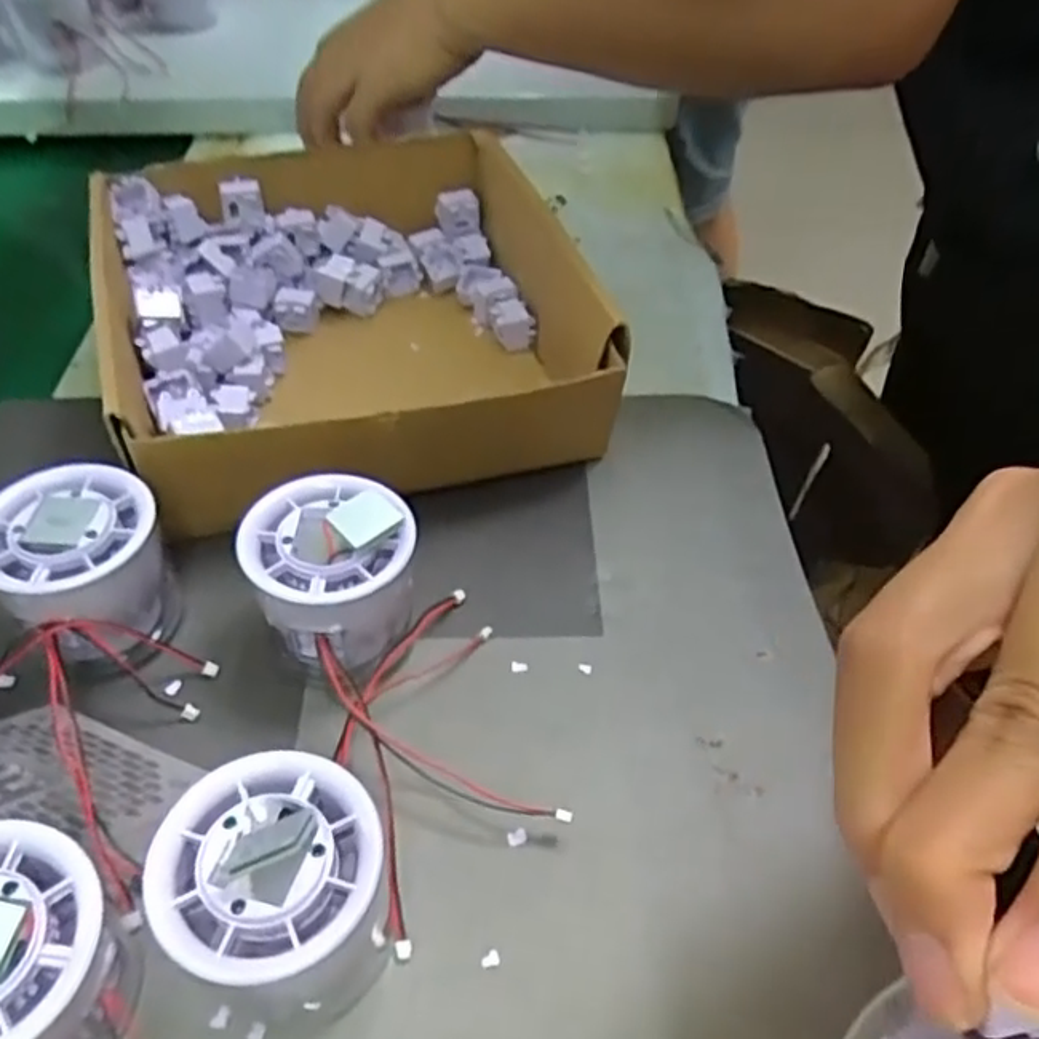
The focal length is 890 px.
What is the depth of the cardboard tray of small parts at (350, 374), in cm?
42.1
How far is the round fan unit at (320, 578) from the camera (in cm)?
31.5
